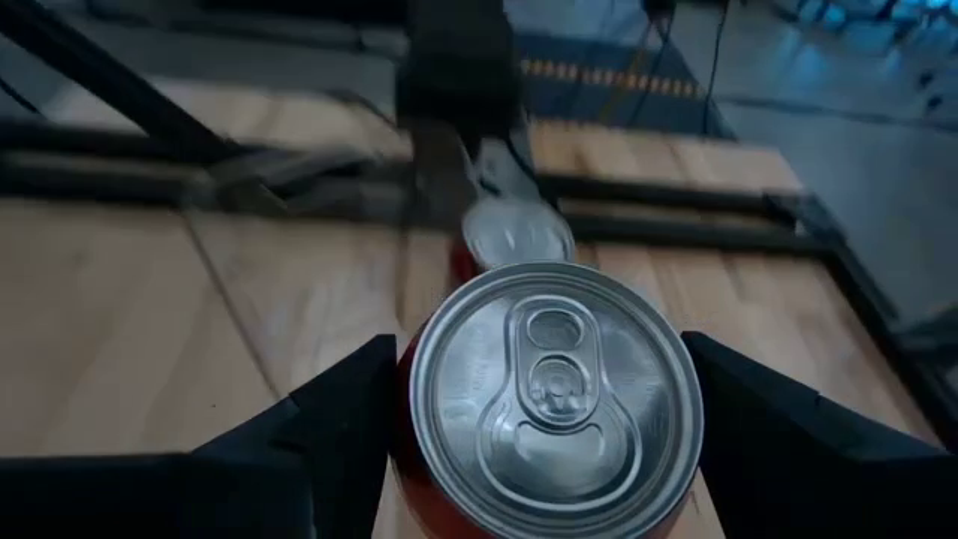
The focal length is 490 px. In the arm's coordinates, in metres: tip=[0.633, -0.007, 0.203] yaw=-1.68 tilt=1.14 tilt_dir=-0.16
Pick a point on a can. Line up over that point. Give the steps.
Can: pixel (554, 404)
Where the gripper would land: (531, 354)
Offset right in the picture ≈ 0.001 m
Offset up in the picture ≈ -0.019 m
Picture right, in the arm's axes = (cos(yaw), sin(yaw)) = (cos(-1.68), sin(-1.68)) = (-0.109, -0.994)
Picture up, in the arm's axes = (-sin(yaw), cos(yaw)) = (0.994, -0.109)
Move = offset right * picture right + offset up * picture up = 0.001 * (-0.109, -0.994) + (-0.019) * (0.994, -0.109) = (-0.019, 0.001) m
New position = tip + move = (0.633, -0.007) + (-0.019, 0.001) = (0.614, -0.006) m
Length of the move = sqrt((-0.019)^2 + 0.001^2) = 0.019 m
Lined up before moving (within 0.02 m)? 0.019 < 0.02, so yes
